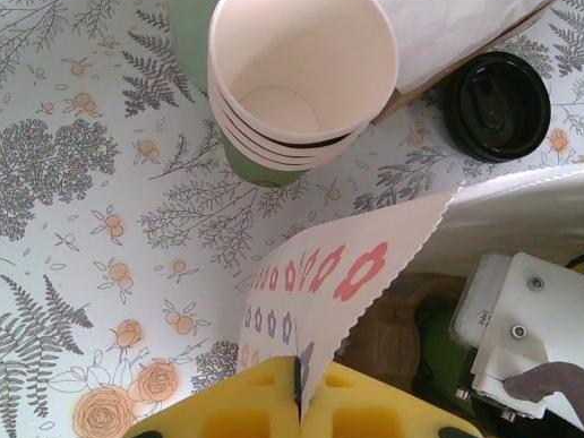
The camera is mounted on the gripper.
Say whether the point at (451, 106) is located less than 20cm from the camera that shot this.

no

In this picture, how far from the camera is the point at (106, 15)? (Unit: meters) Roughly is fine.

approx. 0.35m

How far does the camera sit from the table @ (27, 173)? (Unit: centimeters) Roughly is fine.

approx. 32cm

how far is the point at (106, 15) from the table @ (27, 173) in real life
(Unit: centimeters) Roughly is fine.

approx. 14cm

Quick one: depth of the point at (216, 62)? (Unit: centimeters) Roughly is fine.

approx. 19cm

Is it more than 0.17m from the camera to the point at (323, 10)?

yes

